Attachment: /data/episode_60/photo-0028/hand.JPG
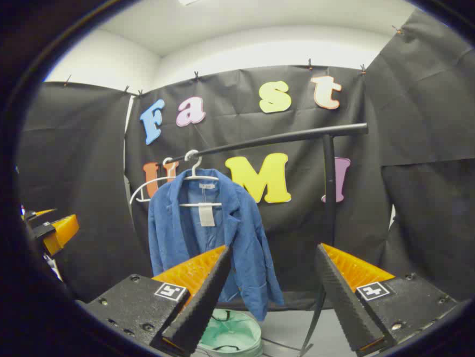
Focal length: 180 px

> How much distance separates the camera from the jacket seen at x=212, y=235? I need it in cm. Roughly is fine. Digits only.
60
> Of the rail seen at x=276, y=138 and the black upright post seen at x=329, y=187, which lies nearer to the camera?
black upright post
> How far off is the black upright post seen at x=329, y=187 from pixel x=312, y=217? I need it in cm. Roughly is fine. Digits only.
79
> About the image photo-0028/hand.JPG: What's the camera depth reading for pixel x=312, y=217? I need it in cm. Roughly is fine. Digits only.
93
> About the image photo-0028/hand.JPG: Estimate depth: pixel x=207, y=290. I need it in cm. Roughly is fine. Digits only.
9
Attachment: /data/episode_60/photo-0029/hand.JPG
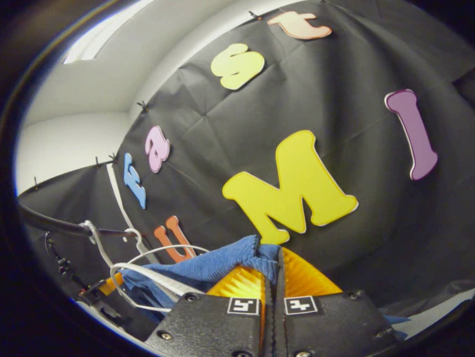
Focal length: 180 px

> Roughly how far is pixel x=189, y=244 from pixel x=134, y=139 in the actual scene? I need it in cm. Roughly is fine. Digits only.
76
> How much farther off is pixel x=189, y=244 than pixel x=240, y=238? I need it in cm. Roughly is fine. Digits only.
15
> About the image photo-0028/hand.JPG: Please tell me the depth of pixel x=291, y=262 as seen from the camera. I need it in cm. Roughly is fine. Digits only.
98
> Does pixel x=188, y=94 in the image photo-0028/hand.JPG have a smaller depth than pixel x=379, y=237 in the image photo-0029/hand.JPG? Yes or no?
No
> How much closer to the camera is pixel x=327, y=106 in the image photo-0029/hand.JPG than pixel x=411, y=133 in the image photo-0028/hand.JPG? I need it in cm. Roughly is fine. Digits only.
6
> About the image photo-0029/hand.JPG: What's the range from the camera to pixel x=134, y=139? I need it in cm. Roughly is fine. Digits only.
93
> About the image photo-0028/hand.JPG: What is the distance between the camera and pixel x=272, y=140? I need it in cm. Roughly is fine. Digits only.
33
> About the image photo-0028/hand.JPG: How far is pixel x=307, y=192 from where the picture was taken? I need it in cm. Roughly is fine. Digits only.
91
